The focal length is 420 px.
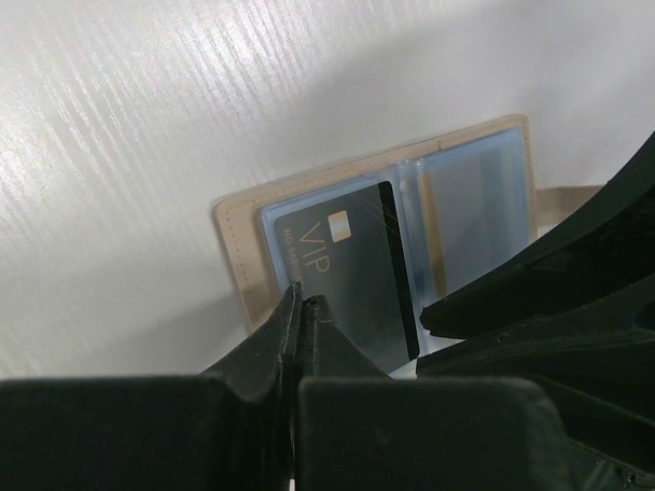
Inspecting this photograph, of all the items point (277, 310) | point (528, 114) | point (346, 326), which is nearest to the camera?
point (277, 310)

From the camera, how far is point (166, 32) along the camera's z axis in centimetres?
13.3

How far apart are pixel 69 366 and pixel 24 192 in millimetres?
58

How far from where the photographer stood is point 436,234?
0.192 meters

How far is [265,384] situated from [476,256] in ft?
0.531

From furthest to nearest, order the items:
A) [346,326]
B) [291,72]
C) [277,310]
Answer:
[346,326] → [291,72] → [277,310]

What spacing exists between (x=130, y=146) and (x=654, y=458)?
0.190 m

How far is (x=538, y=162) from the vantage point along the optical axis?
8.72 inches

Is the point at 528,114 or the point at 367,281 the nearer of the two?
the point at 367,281

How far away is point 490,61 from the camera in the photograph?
195 millimetres

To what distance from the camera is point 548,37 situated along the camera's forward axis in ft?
0.685

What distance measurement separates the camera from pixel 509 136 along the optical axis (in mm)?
208

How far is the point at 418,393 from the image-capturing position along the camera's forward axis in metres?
0.032

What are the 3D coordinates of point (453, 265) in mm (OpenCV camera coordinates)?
(60, 10, 200)

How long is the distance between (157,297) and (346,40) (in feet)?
0.387

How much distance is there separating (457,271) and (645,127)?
171 mm

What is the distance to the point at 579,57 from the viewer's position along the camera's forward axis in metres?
0.221

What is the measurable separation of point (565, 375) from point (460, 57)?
0.450 ft

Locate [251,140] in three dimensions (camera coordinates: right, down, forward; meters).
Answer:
(-0.027, -0.038, 0.152)

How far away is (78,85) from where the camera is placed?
12.6cm

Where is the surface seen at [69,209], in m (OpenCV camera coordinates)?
(-0.080, -0.011, 0.130)

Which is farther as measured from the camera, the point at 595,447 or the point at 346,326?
the point at 346,326

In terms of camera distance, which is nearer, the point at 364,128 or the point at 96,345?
the point at 96,345
